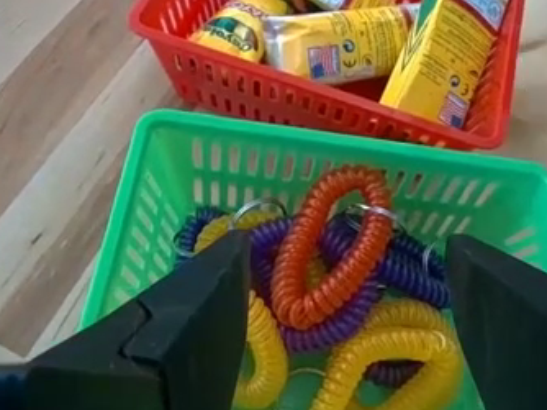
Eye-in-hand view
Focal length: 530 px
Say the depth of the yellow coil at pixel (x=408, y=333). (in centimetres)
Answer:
17.7 centimeters
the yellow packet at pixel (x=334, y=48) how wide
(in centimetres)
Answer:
3.0 centimeters
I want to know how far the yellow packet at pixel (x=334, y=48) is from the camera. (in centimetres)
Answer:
22.4 centimeters
